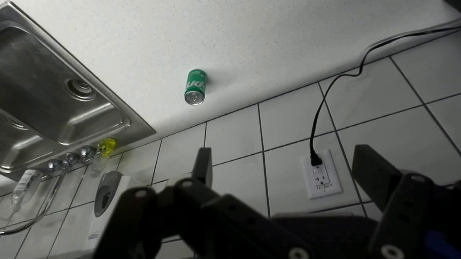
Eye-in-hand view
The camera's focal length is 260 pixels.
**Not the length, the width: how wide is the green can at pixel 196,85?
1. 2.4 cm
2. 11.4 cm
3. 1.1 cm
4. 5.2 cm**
4

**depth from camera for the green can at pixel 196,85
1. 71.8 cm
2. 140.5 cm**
1

